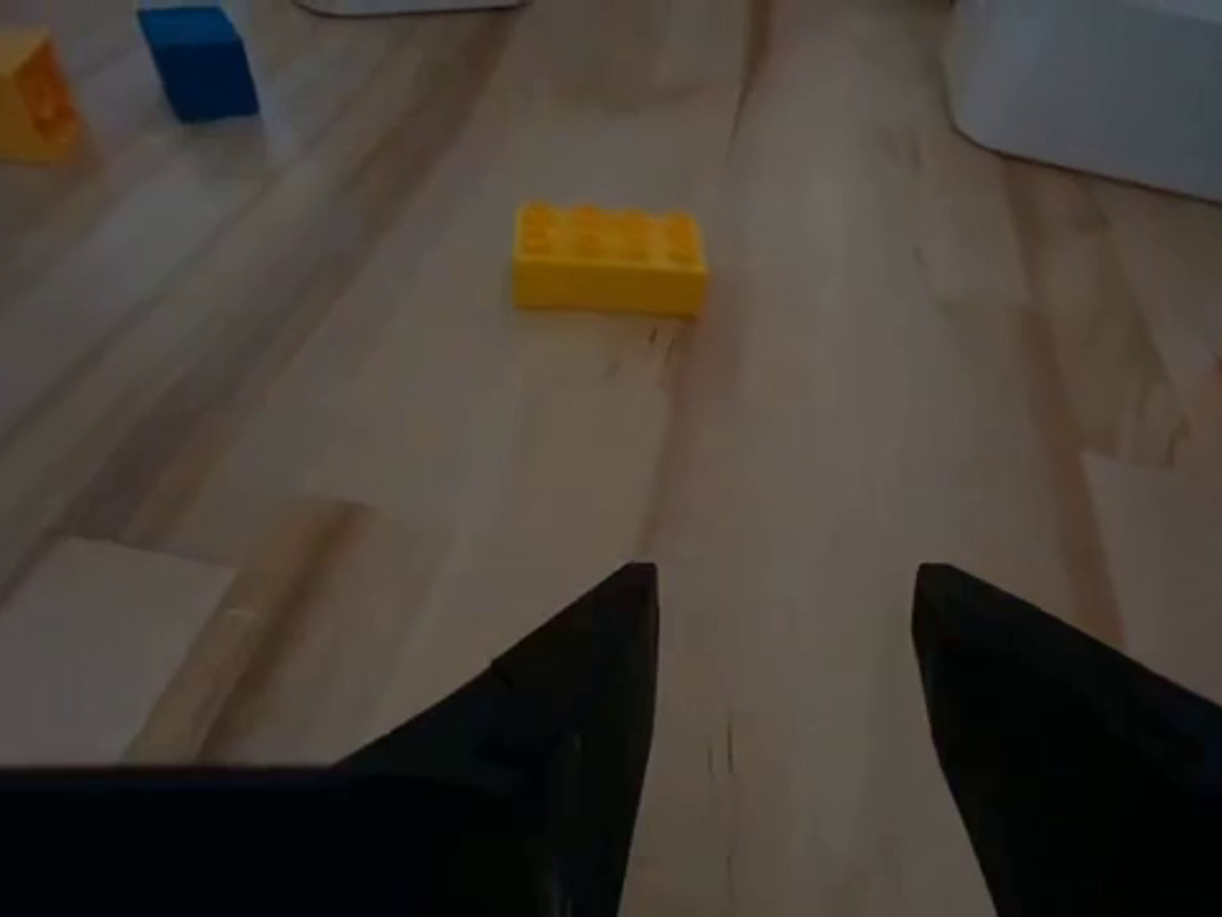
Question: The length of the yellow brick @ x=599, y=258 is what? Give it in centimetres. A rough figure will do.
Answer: 6

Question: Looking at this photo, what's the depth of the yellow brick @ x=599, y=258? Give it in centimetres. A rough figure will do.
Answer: 27

